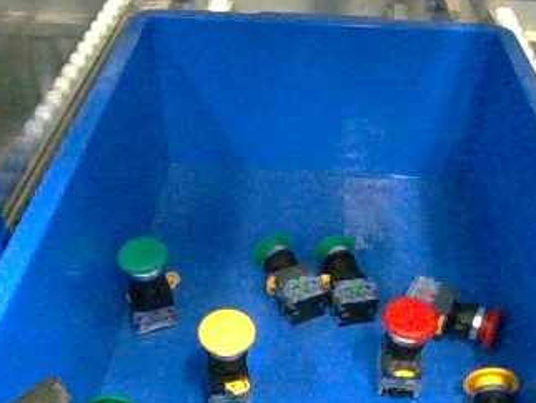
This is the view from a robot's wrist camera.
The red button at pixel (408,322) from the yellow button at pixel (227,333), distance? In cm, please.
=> 12.9
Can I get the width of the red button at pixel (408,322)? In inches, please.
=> 1.6
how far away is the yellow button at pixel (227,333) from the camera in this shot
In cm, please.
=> 46.9
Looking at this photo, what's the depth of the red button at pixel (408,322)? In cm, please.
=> 47.5
